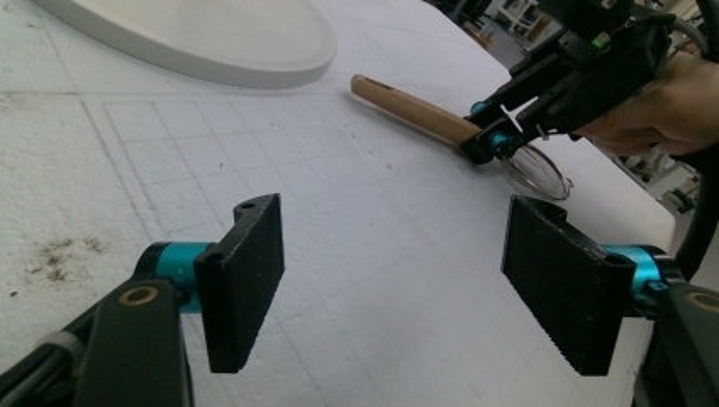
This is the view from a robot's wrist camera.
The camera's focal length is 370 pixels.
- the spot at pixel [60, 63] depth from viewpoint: 15.9 cm
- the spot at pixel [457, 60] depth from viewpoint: 48.1 cm
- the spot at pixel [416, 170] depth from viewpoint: 24.5 cm
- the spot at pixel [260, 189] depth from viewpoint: 16.8 cm
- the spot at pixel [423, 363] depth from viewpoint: 14.8 cm
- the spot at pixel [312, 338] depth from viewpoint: 13.3 cm
